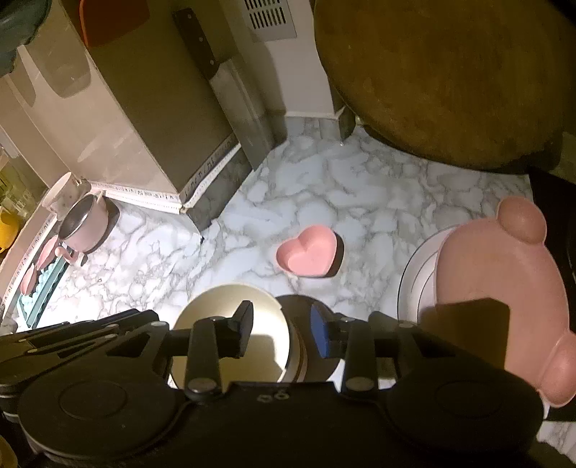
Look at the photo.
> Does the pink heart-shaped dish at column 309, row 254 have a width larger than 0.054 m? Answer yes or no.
Yes.
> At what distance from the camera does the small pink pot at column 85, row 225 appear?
The small pink pot at column 85, row 225 sits about 42.7 cm away.
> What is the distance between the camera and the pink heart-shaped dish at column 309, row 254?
That's 33.5 cm.
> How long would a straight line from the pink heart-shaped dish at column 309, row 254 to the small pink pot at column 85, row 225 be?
44.2 cm or so.
